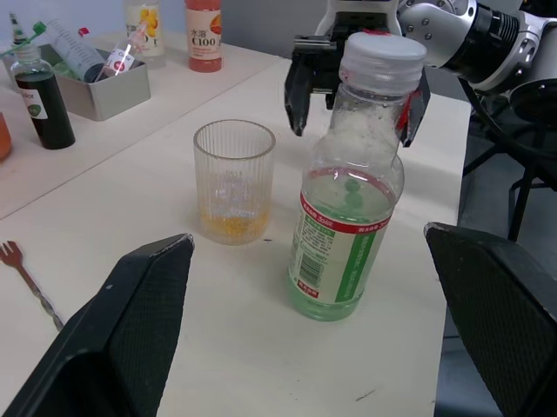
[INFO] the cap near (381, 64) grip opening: 3.8 cm
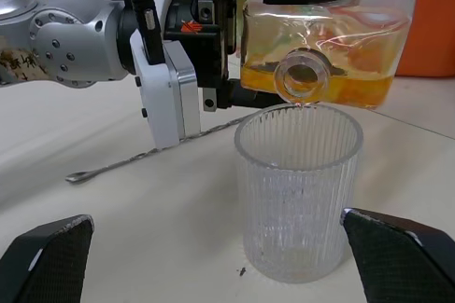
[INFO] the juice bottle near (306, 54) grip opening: 4.9 cm
